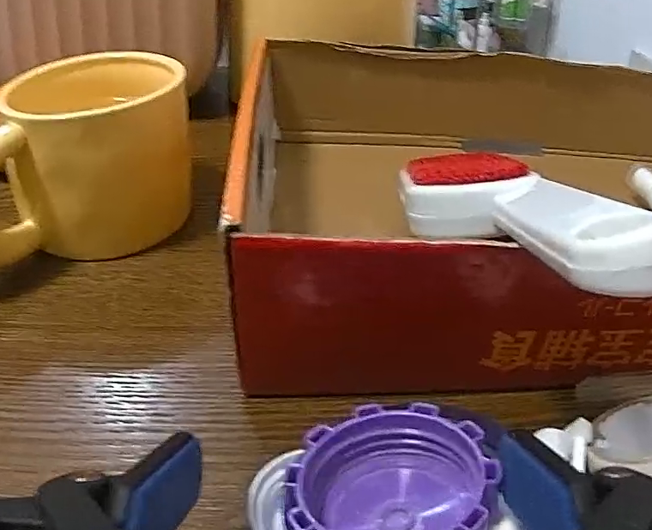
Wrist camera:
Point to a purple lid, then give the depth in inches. (395, 508), 5.7 inches
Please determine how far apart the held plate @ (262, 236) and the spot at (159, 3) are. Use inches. This photo doesn't show any held plate.
